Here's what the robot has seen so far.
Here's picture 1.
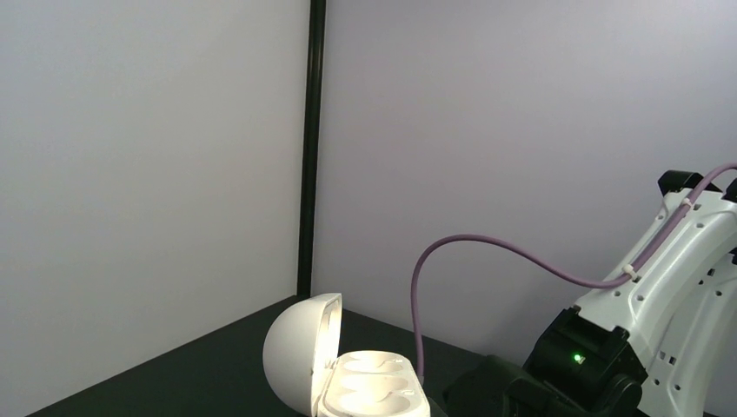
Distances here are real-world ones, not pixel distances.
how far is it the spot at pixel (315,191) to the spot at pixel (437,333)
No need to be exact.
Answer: 48 cm
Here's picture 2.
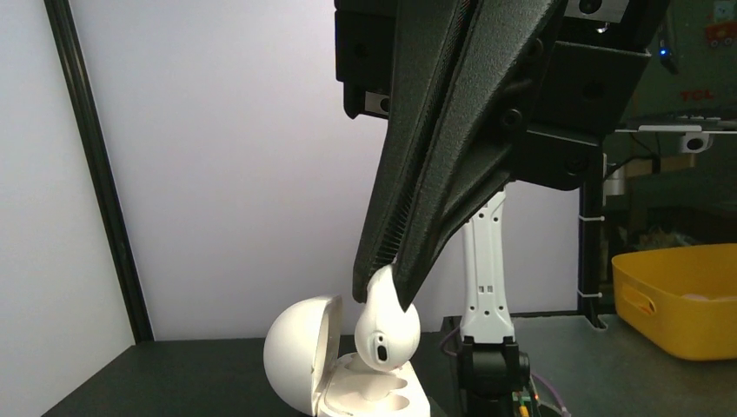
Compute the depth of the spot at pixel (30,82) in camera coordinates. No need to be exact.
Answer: 69 cm
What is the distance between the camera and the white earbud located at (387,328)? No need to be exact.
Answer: 8 cm
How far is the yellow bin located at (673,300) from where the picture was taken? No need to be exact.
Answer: 60 cm
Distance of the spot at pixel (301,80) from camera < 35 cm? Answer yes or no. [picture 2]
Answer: no
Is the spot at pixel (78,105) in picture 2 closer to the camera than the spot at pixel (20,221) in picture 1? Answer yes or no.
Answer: no
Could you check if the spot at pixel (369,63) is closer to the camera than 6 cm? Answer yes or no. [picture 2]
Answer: no
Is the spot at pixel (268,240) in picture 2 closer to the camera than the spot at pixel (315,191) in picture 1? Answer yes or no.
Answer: yes
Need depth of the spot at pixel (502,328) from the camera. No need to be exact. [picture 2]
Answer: 46 cm
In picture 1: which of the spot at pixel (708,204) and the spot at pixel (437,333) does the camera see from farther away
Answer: the spot at pixel (437,333)
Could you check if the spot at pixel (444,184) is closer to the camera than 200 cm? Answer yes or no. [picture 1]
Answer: yes
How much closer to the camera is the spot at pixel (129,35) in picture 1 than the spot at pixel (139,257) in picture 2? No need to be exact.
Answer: 28 cm
